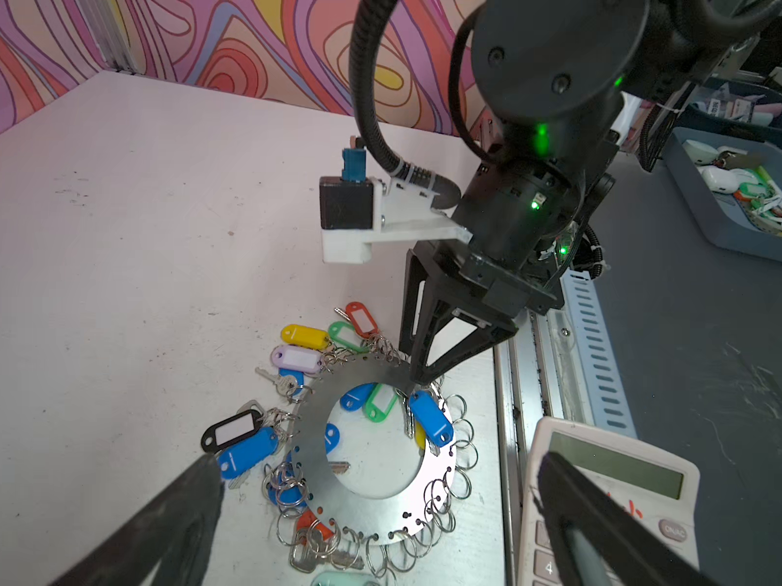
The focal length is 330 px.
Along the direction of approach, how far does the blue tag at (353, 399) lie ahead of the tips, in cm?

Estimated 16.1 cm.

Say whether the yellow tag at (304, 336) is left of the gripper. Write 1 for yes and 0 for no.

1

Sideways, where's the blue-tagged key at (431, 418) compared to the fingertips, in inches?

It's 1.8 in to the right.

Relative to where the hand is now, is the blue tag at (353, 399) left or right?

My answer: left.

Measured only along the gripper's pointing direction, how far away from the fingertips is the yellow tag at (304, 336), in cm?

21.2 cm from the fingertips.

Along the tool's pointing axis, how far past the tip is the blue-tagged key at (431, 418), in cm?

Roughly 14.5 cm ahead of the tips.

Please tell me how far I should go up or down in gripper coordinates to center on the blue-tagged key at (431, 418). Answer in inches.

Shift 5.2 in down.

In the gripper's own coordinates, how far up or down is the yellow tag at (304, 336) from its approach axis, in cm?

It's 10.0 cm down.

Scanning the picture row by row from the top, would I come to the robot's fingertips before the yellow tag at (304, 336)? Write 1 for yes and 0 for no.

0.

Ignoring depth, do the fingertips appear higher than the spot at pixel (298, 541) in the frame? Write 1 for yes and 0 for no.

1.

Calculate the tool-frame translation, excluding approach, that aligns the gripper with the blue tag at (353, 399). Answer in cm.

Move the gripper 2.2 cm to the left and 12.9 cm down.

